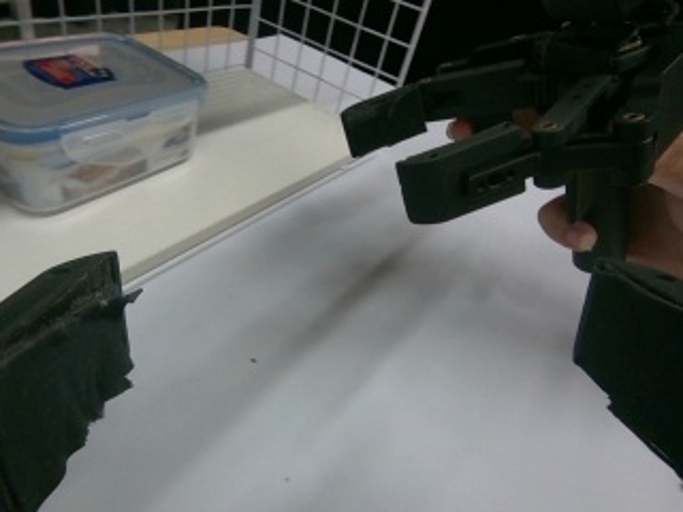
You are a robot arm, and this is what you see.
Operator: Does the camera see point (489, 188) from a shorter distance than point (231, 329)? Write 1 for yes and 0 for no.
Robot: 1
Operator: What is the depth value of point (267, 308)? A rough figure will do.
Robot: I'd say 9 inches.
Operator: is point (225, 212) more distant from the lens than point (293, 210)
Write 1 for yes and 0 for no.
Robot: 0
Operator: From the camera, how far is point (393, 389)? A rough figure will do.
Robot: That's 9 inches.
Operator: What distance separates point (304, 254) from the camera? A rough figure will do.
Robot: 11 inches, roughly.
